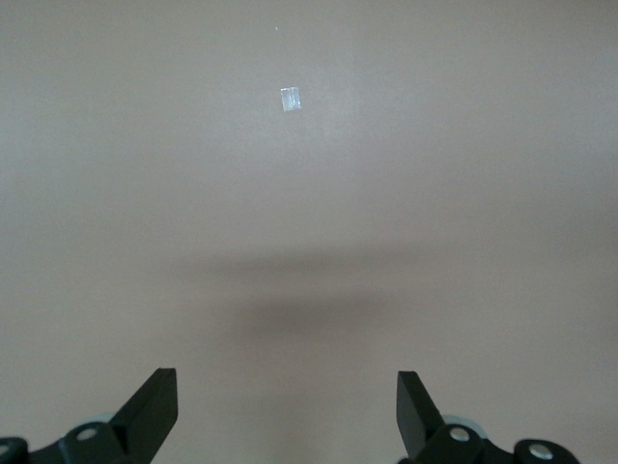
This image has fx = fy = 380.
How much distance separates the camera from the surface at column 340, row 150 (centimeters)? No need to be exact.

53 centimeters

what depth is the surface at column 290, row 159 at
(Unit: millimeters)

531 millimeters

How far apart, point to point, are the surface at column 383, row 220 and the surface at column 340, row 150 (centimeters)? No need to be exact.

12 centimeters

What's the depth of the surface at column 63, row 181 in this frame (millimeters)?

535 millimeters

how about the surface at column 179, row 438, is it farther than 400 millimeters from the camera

yep

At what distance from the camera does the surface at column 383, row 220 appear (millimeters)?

547 millimeters

